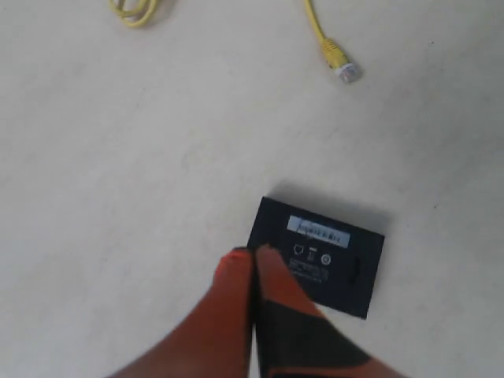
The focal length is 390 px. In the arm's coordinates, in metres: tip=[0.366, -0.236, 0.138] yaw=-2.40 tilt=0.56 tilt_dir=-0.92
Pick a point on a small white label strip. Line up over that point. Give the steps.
Small white label strip: at (318, 232)
Going straight down, the gripper lands at: (241, 261)
Offset right in the image ≈ 0.049 m
Offset up in the image ≈ 0.020 m
Image right, in the arm's axes = (cos(yaw), sin(yaw)) = (cos(-2.40), sin(-2.40)) = (-0.737, -0.675)
Image up, in the arm's axes = (-sin(yaw), cos(yaw)) = (0.675, -0.737)
Move = offset right * image right + offset up * image up = 0.049 * (-0.737, -0.675) + 0.020 * (0.675, -0.737) = (-0.023, -0.048) m
Goal = tip + move = (0.366, -0.236) + (-0.023, -0.048) = (0.343, -0.284) m
Distance to move = sqrt((-0.023)^2 + (-0.048)^2) = 0.053 m
Lined up before the move (within 0.02 m)? 0.053 >= 0.02, so no
